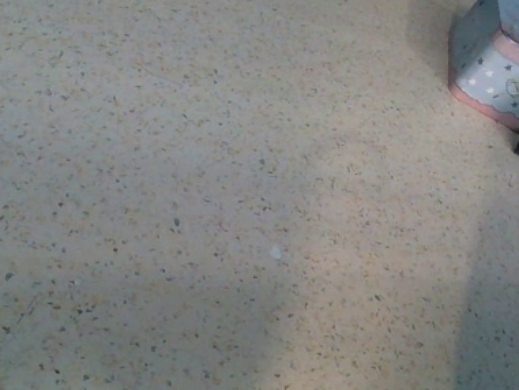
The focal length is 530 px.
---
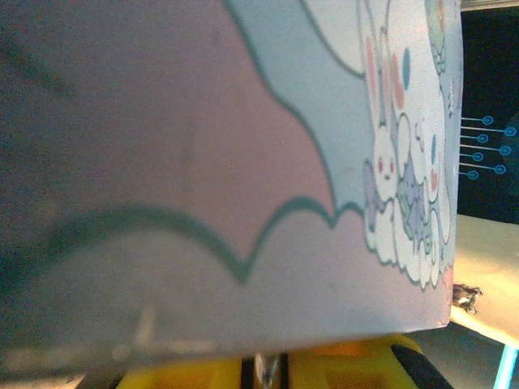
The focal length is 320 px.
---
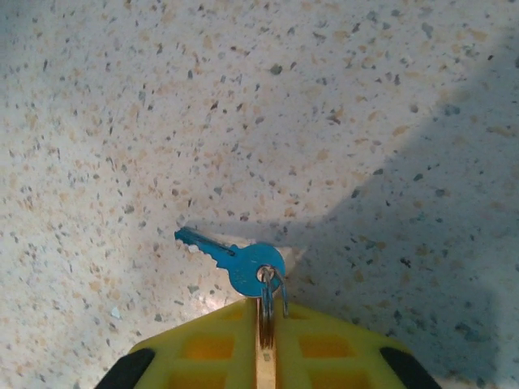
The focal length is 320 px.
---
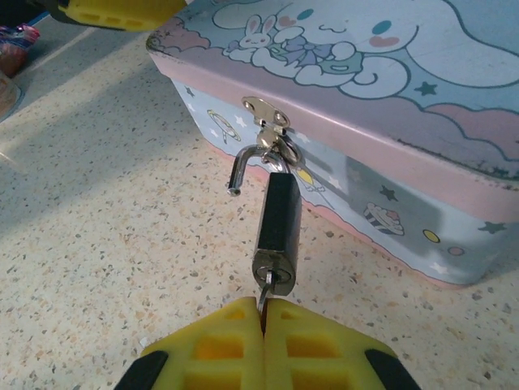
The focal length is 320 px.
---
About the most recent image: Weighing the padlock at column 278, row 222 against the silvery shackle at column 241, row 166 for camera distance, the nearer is the padlock.
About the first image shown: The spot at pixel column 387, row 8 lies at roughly 577 mm from the camera.
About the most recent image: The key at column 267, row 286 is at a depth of 93 mm.
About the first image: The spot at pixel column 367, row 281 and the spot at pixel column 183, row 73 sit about 194 mm from each other.
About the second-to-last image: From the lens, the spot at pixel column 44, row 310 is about 128 mm away.
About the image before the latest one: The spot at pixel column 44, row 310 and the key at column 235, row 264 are 91 mm apart.
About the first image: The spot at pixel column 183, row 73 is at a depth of 384 mm.
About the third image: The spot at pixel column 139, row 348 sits 65 mm from the camera.
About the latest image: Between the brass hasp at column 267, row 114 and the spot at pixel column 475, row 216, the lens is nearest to the spot at pixel column 475, row 216.
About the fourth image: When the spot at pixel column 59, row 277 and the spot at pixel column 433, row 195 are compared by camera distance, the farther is the spot at pixel column 59, row 277.
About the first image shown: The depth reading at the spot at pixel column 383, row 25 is 552 mm.
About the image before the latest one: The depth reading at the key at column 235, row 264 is 95 mm.
